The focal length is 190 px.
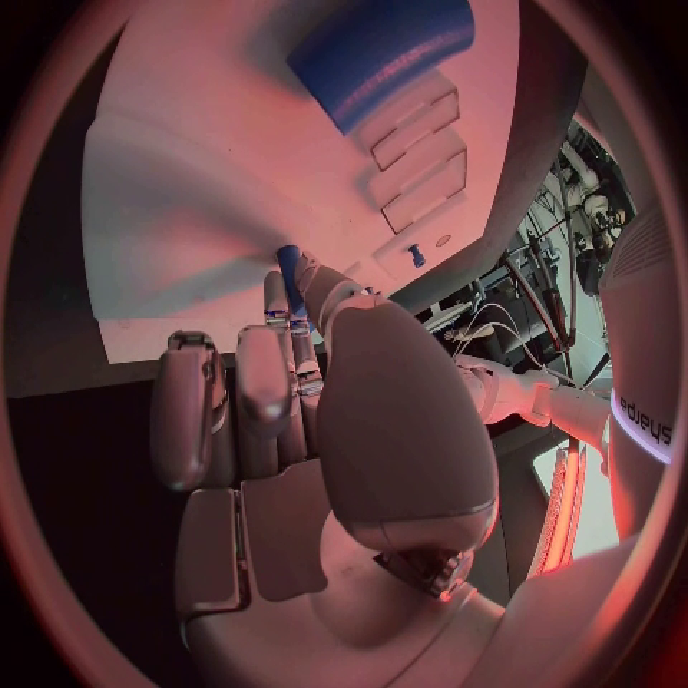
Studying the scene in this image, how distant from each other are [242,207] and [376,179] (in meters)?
0.082

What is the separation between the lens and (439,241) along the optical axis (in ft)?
0.687

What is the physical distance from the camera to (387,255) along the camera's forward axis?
0.204 m

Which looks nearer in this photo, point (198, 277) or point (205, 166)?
point (205, 166)

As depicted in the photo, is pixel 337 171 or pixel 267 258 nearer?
pixel 337 171

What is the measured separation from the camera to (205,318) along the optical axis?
6.29 inches

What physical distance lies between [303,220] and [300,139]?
0.161 feet

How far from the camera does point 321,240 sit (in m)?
0.145

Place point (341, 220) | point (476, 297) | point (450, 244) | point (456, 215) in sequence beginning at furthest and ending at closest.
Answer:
1. point (476, 297)
2. point (450, 244)
3. point (456, 215)
4. point (341, 220)

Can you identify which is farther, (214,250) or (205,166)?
(214,250)

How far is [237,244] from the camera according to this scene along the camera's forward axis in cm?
11.0

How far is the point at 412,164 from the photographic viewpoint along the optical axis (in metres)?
0.091

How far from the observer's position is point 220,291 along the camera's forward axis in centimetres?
14.1

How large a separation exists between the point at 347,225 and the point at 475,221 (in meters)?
0.195

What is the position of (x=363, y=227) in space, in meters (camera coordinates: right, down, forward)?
(0.021, -0.078, 0.149)

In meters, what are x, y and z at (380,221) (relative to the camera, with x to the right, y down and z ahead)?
(0.036, -0.084, 0.150)

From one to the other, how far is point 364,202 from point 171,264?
5.36 inches

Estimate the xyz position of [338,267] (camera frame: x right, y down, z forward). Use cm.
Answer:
(0.0, -6.2, 18.9)

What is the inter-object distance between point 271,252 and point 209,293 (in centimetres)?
5.9

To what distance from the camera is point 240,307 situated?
174mm

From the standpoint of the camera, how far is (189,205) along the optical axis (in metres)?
0.071

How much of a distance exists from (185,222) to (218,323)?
0.378 feet

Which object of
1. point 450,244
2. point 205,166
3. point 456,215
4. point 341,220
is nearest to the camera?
point 205,166
